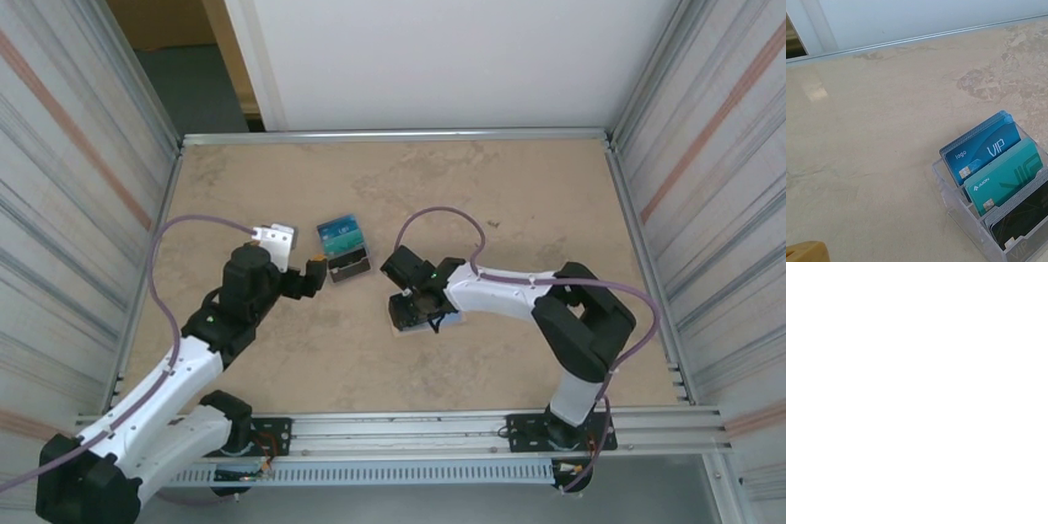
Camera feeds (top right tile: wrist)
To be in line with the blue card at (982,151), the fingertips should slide 1.0 in to the right.
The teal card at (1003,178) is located 6.5 in from the end effector's fingertips.
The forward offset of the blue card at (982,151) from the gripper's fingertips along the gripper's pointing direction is 6.6 in.
